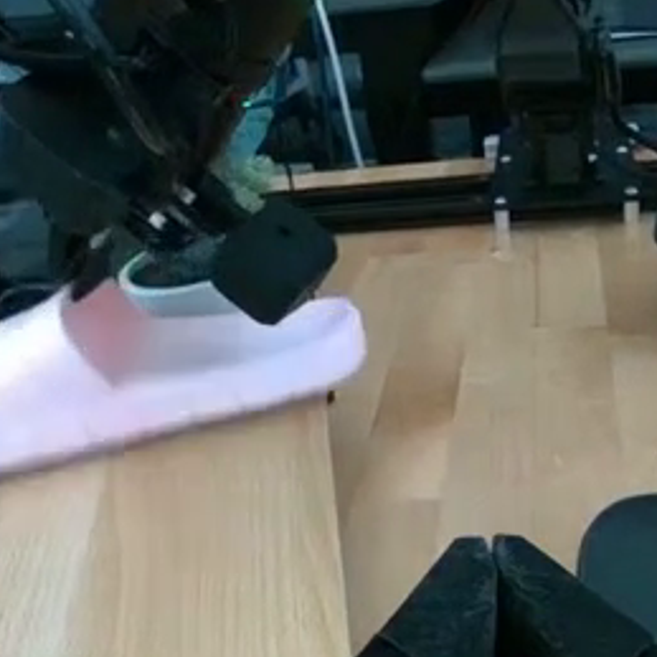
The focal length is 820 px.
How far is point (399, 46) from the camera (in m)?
1.019
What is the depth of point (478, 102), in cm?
102.6
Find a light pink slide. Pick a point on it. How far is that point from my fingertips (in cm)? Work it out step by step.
Where the fingertips would meet: pixel (492, 576), depth ≈ 11.0 cm
Light pink slide: pixel (102, 381), depth ≈ 39.3 cm
Forward = object depth - fingertip depth = 39.3 - 11.0 = 28.3 cm
Right of the fingertips ≈ -16.0 cm
Down from the fingertips ≈ -4.4 cm
Total distance = √(forward² + right² + down²) = √(28.3² + (-16.0)² + (-4.4)²) = 32.8 cm
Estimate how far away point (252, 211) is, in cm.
35.3
